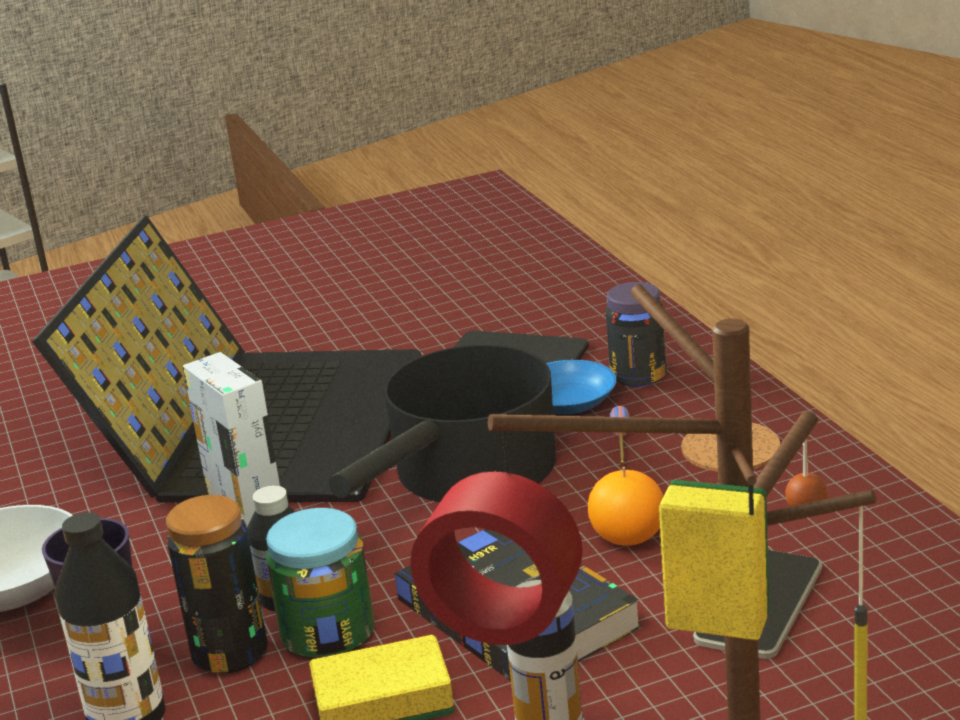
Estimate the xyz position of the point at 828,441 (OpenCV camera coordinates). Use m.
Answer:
(0.355, 0.083, 1.696)

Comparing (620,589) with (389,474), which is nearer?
(620,589)

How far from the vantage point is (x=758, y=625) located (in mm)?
1052

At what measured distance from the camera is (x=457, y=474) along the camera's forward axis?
5.377 ft

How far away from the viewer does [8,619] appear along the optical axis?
5.080 ft

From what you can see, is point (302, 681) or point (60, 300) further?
point (60, 300)

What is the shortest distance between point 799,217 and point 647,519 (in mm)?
2784

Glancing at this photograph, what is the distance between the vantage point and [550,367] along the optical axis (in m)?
1.859

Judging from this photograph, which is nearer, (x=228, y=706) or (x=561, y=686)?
(x=561, y=686)

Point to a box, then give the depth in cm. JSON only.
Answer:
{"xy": [231, 430], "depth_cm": 155.3}

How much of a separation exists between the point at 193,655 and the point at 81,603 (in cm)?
15.6

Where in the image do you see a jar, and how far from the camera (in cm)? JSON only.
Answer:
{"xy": [634, 337], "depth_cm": 181.2}

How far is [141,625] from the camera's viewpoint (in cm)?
135.1

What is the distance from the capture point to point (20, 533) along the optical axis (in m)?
1.645

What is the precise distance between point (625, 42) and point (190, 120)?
1.637m

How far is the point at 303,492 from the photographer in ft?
5.523

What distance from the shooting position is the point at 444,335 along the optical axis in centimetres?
201.5

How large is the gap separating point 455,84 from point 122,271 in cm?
343.7

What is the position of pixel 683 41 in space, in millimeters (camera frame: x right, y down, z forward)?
(697, -1091, 5707)
